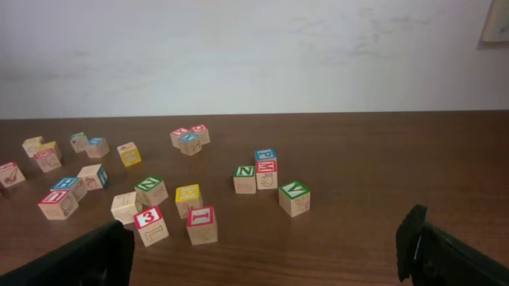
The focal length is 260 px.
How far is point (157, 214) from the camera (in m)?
0.31
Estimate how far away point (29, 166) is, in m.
0.51
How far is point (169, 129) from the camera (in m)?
0.60
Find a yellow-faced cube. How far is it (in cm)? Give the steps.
Pixel: (128, 150)
Endpoints: (125, 143), (133, 163)
Size in pixels = √((133 - 125)² + (163 - 143)²) = 22 px
Actual size ≈ 4.0 cm
Distance from the camera = focal length × actual size / size in pixels = 260 × 4.0 / 22 = 47.3 cm
